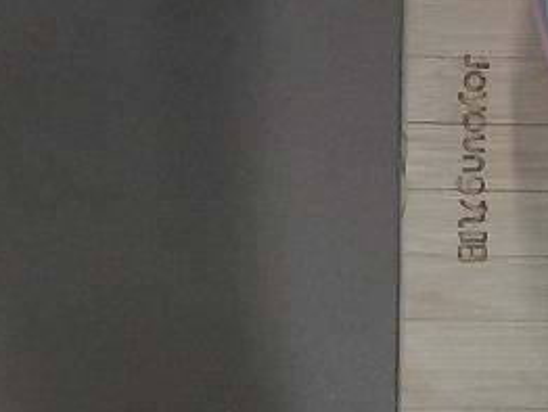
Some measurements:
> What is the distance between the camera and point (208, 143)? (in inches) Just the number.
13.5
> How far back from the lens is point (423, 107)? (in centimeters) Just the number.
31.9
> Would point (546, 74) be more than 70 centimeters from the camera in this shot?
No.
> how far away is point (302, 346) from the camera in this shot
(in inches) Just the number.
13.6
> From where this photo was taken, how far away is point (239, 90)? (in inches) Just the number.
13.3
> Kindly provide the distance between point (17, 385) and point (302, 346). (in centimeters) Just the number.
10.1
